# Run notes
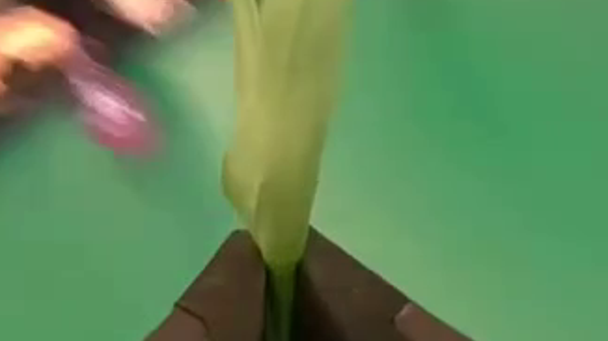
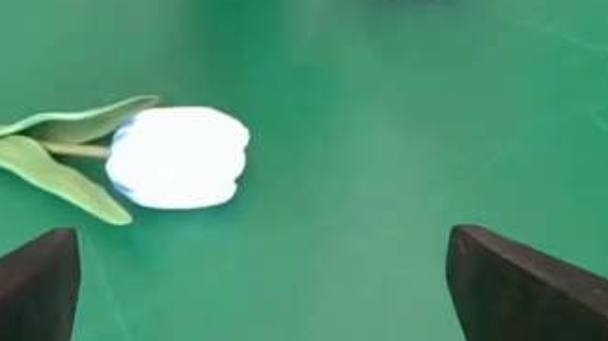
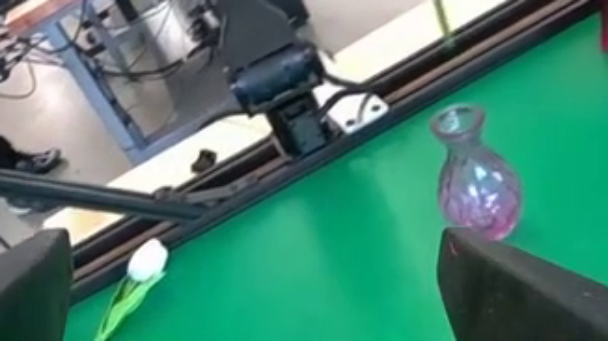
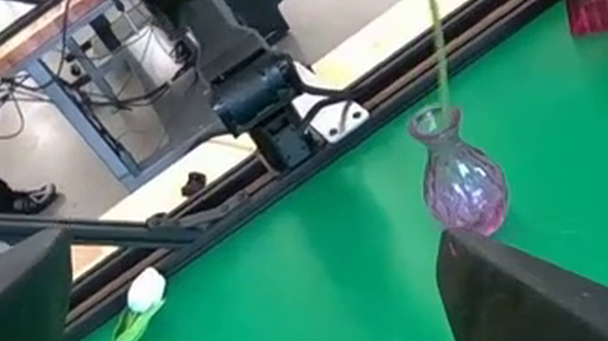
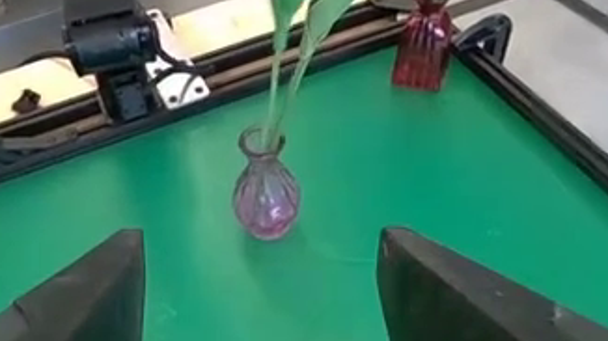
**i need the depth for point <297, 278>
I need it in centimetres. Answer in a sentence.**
The depth is 53.5 cm.

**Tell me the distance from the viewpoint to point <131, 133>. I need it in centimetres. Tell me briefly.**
64.4 cm or so.

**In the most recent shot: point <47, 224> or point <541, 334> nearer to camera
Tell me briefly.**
Point <541, 334>, by the look of it.

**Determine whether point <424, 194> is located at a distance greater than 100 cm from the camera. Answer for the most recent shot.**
no

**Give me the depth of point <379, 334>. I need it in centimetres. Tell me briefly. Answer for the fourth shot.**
About 48.3 cm from the camera.

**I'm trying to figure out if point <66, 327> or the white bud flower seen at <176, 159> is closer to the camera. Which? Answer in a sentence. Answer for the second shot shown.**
Pretty sure it's point <66, 327>.

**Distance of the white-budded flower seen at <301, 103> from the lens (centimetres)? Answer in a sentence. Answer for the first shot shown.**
The white-budded flower seen at <301, 103> sits about 9.4 cm away.

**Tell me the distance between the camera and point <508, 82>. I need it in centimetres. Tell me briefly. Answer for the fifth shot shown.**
Roughly 67.9 cm from the viewpoint.

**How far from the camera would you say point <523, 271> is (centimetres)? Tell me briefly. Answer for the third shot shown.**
9.0 cm or so.

